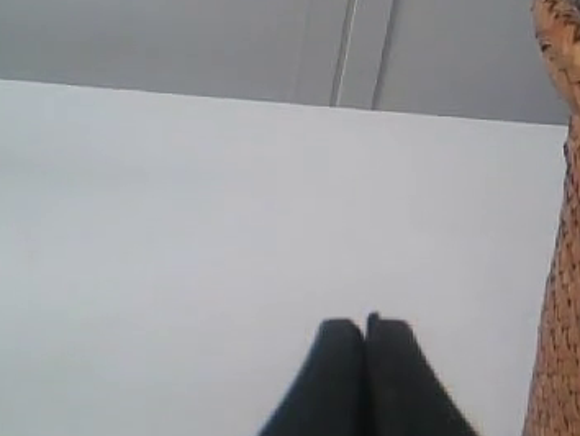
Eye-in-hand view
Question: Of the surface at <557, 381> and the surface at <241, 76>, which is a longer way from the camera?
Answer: the surface at <241, 76>

